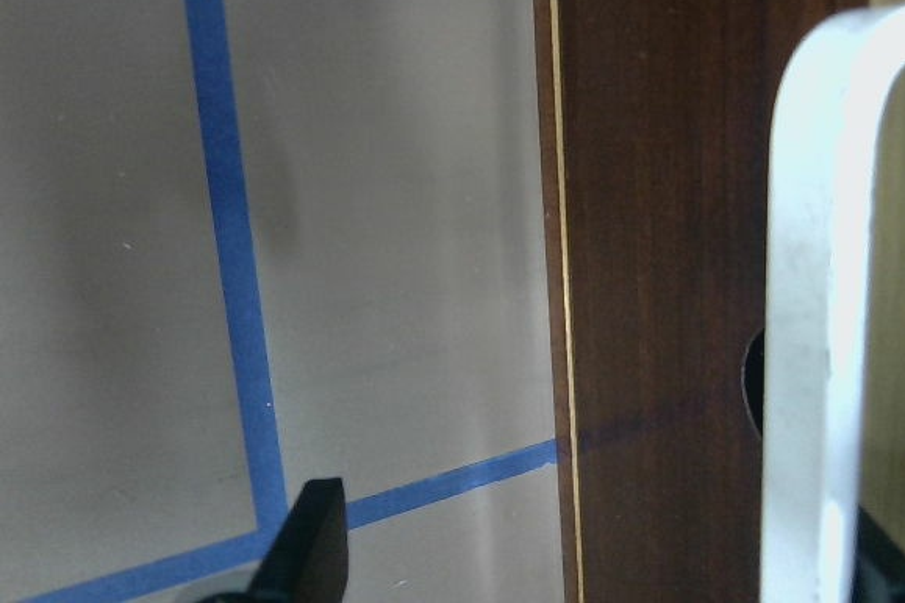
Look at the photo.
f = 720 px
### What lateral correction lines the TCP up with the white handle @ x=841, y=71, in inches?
Right by 1.5in.

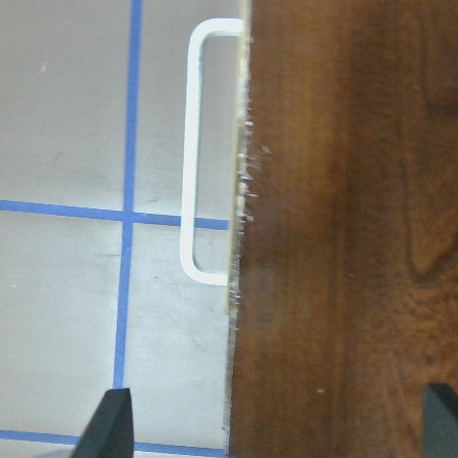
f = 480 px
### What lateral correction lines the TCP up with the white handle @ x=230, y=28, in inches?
Left by 0.8in.

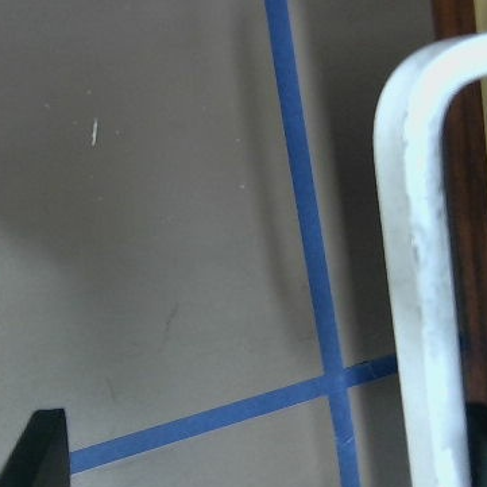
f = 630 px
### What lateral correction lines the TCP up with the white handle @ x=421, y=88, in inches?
Right by 1.0in.

